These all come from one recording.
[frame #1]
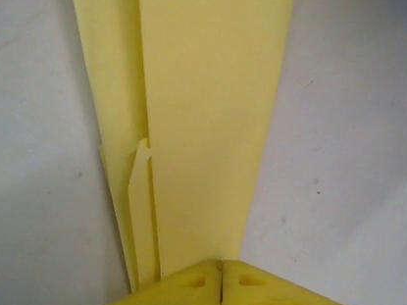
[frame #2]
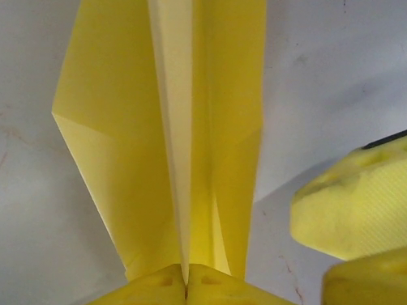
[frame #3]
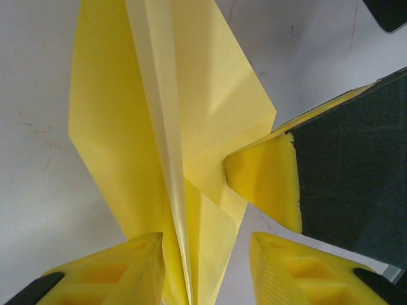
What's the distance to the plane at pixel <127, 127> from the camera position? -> 4.1 in
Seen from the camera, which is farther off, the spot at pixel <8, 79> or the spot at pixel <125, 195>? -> The spot at pixel <125, 195>
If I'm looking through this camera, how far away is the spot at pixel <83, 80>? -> 3.7 in
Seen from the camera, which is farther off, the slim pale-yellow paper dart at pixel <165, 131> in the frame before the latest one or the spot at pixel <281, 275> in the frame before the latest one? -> The spot at pixel <281, 275> in the frame before the latest one
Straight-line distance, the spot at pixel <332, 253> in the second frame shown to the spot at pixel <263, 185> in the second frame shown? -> 1.5 in
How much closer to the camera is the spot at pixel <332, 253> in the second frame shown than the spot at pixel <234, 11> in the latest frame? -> 1.0 in
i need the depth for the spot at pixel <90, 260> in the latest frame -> 2.8 in
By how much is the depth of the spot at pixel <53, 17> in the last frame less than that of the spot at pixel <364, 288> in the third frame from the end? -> 1.8 in
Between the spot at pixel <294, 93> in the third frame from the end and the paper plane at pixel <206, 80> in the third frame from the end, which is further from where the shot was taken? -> The spot at pixel <294, 93> in the third frame from the end
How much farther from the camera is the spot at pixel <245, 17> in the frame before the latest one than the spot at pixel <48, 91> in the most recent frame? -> 0.8 in
